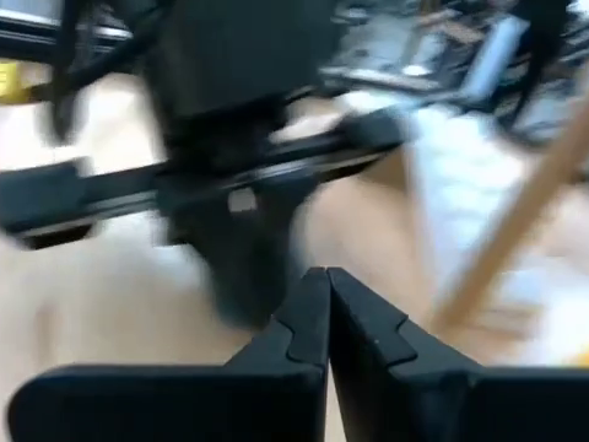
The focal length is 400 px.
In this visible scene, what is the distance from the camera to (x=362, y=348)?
71 millimetres

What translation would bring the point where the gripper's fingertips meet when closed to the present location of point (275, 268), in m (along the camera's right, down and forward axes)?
(-0.017, 0.002, 0.061)

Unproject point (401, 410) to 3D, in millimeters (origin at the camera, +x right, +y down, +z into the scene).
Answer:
(15, 26, 54)

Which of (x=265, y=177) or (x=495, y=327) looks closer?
(x=265, y=177)

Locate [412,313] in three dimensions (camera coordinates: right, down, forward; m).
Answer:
(0.068, 0.053, 0.229)

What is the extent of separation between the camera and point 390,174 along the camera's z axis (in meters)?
0.353

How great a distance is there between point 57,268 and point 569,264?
1.192ft

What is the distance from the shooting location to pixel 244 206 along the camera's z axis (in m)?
0.162

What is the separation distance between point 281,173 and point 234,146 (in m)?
0.026

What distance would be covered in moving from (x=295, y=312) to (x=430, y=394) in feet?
0.112

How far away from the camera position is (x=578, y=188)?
0.486 meters

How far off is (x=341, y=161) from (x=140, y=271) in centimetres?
11.8

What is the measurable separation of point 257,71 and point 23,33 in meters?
0.403

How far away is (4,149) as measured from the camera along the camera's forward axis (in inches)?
10.56

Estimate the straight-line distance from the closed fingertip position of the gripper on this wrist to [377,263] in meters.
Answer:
0.159

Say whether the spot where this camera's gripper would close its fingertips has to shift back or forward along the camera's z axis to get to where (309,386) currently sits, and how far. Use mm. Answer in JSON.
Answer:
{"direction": "back", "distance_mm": 75}

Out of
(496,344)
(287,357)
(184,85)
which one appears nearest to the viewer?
(287,357)

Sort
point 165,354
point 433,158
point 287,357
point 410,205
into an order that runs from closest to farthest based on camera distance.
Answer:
point 287,357, point 165,354, point 433,158, point 410,205

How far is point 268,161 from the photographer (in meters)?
0.164

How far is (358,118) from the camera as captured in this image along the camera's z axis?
19.7 centimetres

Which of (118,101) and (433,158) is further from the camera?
(118,101)

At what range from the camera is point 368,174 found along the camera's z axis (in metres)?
0.357

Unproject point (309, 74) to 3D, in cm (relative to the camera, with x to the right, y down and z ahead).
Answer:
(0.5, -4.8, 12.9)

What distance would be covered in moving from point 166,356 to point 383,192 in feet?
0.780

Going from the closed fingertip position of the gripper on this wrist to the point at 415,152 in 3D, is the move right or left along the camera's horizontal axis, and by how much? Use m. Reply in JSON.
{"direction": "right", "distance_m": 0.082}

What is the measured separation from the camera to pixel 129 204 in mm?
158
